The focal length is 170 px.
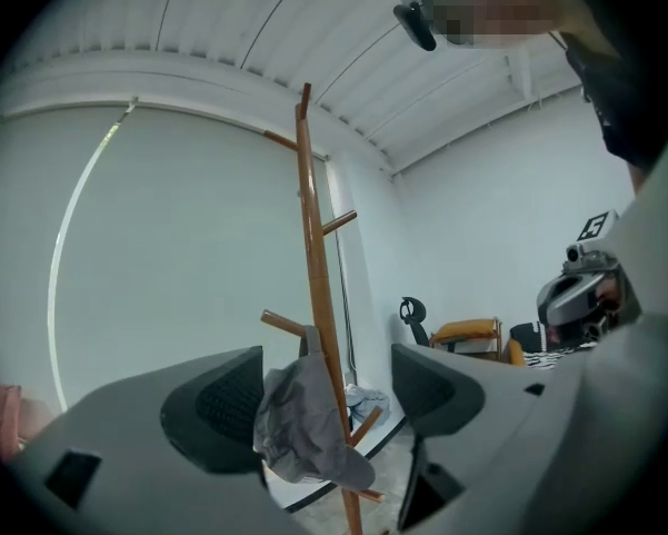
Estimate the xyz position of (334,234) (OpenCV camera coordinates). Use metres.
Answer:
(0.000, -0.288, 1.420)

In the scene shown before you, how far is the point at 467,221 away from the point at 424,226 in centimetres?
50.9

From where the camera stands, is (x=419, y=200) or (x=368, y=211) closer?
(x=368, y=211)

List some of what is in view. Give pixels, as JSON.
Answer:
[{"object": "limp grey cap", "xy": [298, 427]}]

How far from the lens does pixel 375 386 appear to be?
3.692 ft

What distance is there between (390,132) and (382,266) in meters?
1.649

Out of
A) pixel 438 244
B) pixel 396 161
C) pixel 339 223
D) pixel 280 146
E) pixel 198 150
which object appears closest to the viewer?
pixel 339 223

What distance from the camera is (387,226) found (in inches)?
63.51

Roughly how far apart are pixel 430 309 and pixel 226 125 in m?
2.686

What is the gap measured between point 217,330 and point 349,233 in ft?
3.712

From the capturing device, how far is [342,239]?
4.597 feet

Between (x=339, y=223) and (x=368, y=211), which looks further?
(x=368, y=211)

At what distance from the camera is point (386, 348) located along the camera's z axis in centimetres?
116.4

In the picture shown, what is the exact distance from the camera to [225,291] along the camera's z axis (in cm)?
77.6

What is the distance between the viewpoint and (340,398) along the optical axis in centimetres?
22.4

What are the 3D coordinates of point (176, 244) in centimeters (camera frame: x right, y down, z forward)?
(-78.9, -11.2, 64.5)

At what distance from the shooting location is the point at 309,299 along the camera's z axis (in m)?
1.116

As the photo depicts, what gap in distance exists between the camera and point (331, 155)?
154.4 centimetres
